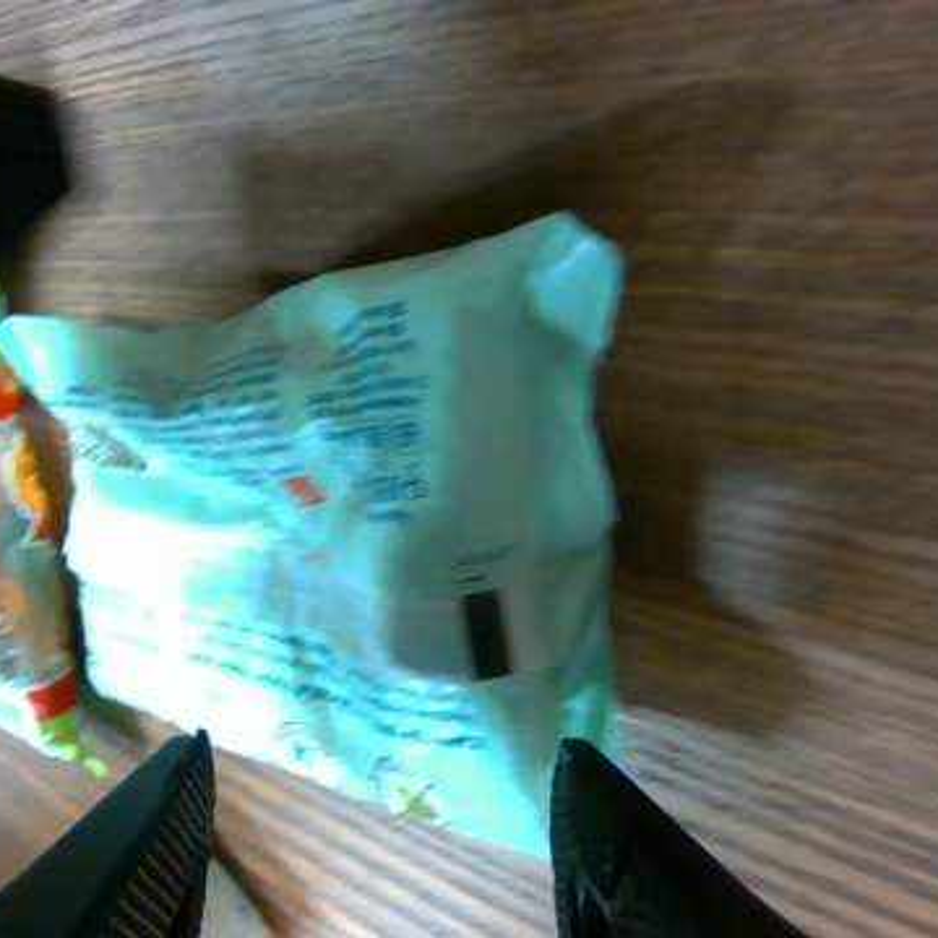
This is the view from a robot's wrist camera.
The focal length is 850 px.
Is the dark rectangle at pixel (483, 611) aligned with the gripper to within 5 cm, going by the line the gripper points along? (Y/N) Answer: Y
down or up in the image to keep the gripper away from the packet at pixel (345, 506)? Answer: Down
Would the fingertips stop short of the packet at pixel (345, 506) with the gripper advancing 5 cm? (Y/N) Answer: N
